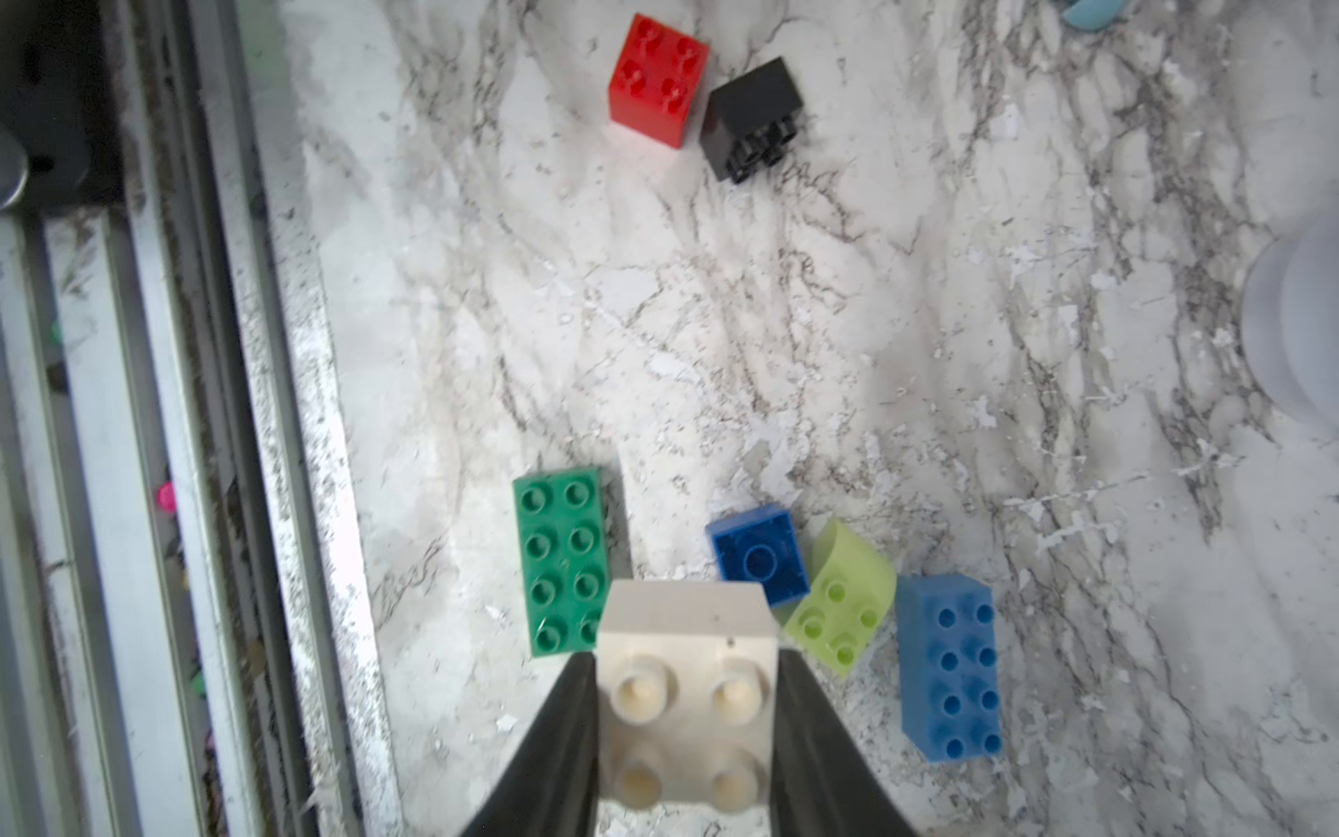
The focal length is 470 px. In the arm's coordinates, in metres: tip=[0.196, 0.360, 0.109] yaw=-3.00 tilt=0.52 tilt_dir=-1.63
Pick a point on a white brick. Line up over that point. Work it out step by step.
White brick: at (689, 695)
Spot straight below the gripper: (675, 683)
Offset right in the image ≈ 0.001 m
Offset up in the image ≈ 0.005 m, ignoring height (the point only appears below the landing spot because of the viewpoint)
Image right, in the arm's axes = (cos(yaw), sin(yaw)) = (cos(-3.00), sin(-3.00)) = (-0.990, -0.141)
Image up, in the arm's axes = (-sin(yaw), cos(yaw)) = (0.141, -0.990)
Move = offset right × image right + offset up × image up = 0.001 × (-0.990, -0.141) + 0.005 × (0.141, -0.990) = (0.000, -0.005) m
Goal = tip + move = (0.196, 0.360) + (0.000, -0.005) = (0.196, 0.355) m
Length of the move = √(0.000² + (-0.005)²) = 0.005 m
Lined up before the move (within 0.02 m)? 0.005 < 0.02, so yes
